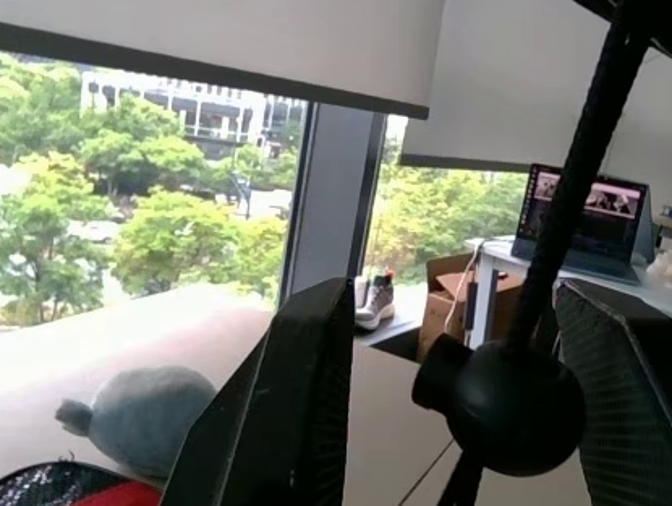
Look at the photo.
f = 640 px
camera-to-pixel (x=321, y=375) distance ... 7.4 cm
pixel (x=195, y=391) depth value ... 41.5 cm
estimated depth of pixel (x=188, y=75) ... 71.9 cm
